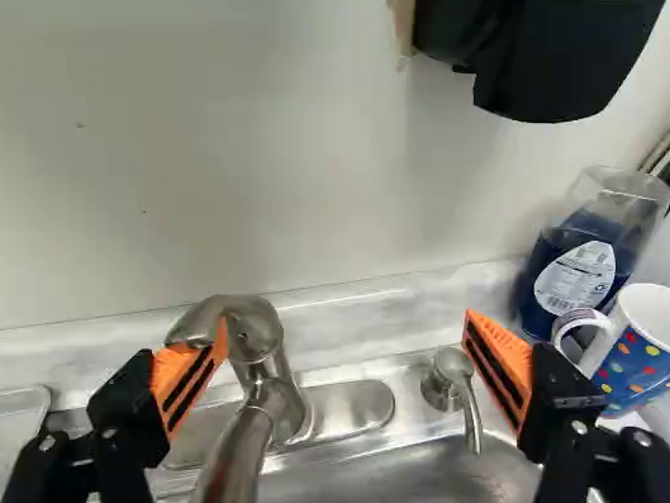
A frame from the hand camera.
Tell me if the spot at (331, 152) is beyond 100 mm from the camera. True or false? true
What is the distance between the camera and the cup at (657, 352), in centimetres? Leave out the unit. 25.0
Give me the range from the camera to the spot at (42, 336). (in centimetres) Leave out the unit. 33.0
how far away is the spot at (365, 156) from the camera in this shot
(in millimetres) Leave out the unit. 275
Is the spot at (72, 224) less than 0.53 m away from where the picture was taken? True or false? true
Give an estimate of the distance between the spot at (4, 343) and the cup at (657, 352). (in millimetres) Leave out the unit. 641
